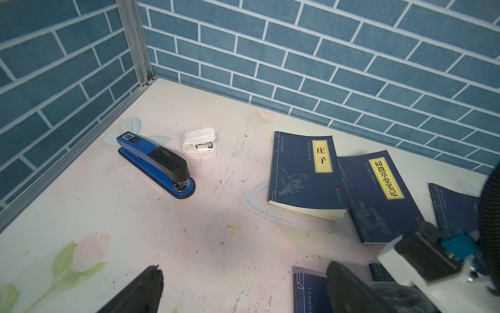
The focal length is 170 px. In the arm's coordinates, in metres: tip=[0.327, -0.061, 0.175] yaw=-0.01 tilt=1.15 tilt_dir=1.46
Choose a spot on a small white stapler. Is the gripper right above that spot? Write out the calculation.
Small white stapler: at (199, 140)
Where the gripper would land: (216, 296)
Offset right in the picture ≈ -0.056 m
Offset up in the picture ≈ 0.222 m
Picture right, in the arm's axes = (cos(yaw), sin(yaw)) = (cos(-0.01), sin(-0.01)) = (1.000, -0.010)
Picture up, in the arm's axes = (-sin(yaw), cos(yaw)) = (0.010, 1.000)
Move = offset right * picture right + offset up * picture up = -0.056 * (1.000, -0.010) + 0.222 * (0.010, 1.000) = (-0.054, 0.223) m
Target = tip + move = (0.327, -0.061) + (-0.054, 0.223) = (0.273, 0.162) m
Length of the move = sqrt((-0.054)^2 + 0.223^2) = 0.229 m
Lined up (within 0.02 m)? 0.229 >= 0.02, so no
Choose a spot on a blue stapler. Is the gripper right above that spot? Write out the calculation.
Blue stapler: at (156, 165)
Where the gripper would land: (216, 296)
Offset right in the picture ≈ -0.109 m
Offset up in the picture ≈ 0.150 m
Picture right, in the arm's axes = (cos(yaw), sin(yaw)) = (cos(-0.01), sin(-0.01)) = (1.000, -0.010)
Picture up, in the arm's axes = (-sin(yaw), cos(yaw)) = (0.010, 1.000)
Move = offset right * picture right + offset up * picture up = -0.109 * (1.000, -0.010) + 0.150 * (0.010, 1.000) = (-0.107, 0.151) m
Target = tip + move = (0.327, -0.061) + (-0.107, 0.151) = (0.220, 0.090) m
Length of the move = sqrt((-0.107)^2 + 0.151^2) = 0.185 m
Lined up (within 0.02 m)? 0.185 >= 0.02, so no
